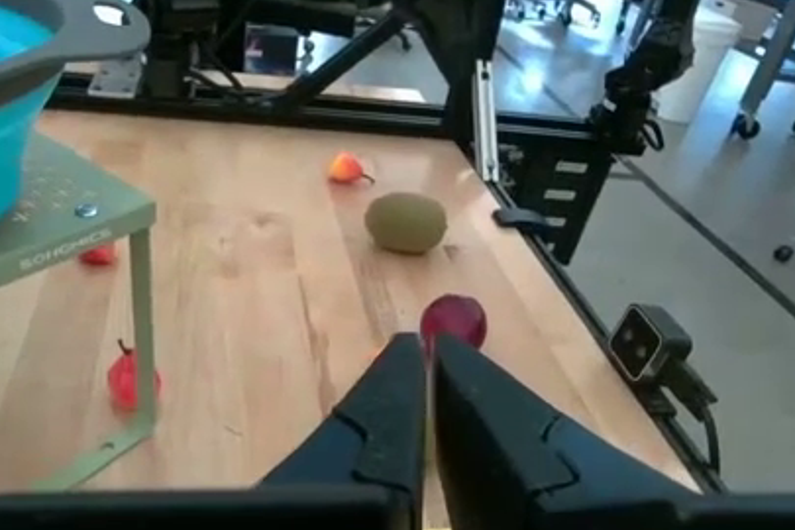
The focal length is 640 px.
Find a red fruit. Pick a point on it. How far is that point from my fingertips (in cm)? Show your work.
Where the fingertips would meet: pixel (421, 355), depth ≈ 11.0 cm
Red fruit: pixel (456, 317), depth ≈ 43.8 cm
Ahead = object depth - fingertip depth = 43.8 - 11.0 = 32.8 cm
Right of the fingertips ≈ 5.5 cm
Down from the fingertips ≈ 3.1 cm
Straight-line distance = sqrt(ahead^2 + right^2 + down^2) = sqrt(32.8^2 + 5.5^2 + 3.1^2) = 33.4 cm
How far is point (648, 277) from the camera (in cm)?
221.7
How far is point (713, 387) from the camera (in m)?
1.759
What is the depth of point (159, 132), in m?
0.699
